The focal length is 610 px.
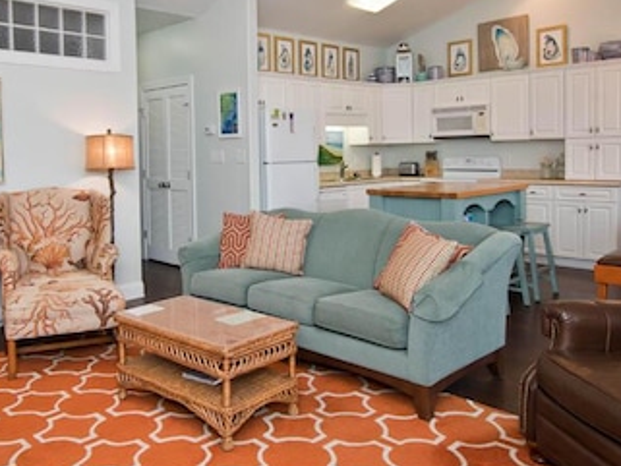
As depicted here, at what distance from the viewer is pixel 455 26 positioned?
7.58m

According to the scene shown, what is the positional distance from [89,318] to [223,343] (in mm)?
1250

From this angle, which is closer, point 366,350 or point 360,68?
point 366,350

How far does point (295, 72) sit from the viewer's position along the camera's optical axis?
687 cm

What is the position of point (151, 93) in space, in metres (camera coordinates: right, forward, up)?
(-1.82, 6.68, 1.59)

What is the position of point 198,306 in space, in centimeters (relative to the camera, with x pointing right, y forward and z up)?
(-63, 336, -40)

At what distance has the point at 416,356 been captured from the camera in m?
3.01

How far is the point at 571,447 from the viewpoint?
240cm

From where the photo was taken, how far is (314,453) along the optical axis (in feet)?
8.85

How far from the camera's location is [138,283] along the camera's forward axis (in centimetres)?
532

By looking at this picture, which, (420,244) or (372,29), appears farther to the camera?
(372,29)

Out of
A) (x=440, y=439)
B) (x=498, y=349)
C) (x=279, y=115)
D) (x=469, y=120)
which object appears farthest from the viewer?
(x=469, y=120)

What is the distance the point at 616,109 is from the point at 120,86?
16.1ft

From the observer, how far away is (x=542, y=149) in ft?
23.6

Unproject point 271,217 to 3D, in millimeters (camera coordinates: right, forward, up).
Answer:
(-283, 4295, 118)

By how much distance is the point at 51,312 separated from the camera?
3469mm

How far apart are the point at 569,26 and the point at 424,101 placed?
1777mm

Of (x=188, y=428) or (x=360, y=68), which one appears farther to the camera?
(x=360, y=68)

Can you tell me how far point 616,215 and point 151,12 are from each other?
5.06 m

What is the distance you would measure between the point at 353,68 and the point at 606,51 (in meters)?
2.80

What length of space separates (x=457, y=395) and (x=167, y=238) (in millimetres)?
4174

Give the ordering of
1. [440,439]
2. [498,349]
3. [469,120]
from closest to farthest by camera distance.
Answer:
[440,439] < [498,349] < [469,120]

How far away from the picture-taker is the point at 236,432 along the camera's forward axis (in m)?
2.85
